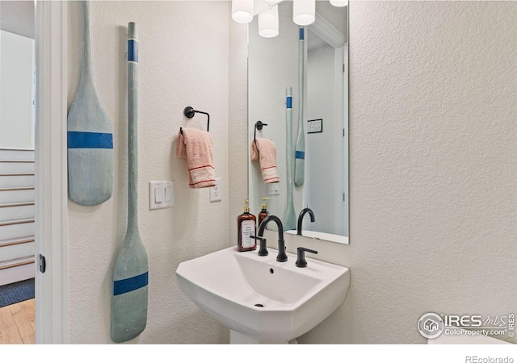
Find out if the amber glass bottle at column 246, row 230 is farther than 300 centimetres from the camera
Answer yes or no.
No.
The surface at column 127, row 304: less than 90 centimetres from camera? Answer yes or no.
No.
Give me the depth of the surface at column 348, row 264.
Approximately 132 centimetres.
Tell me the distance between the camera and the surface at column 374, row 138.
Approximately 126 centimetres.
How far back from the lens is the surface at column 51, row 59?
Approximately 115 centimetres.
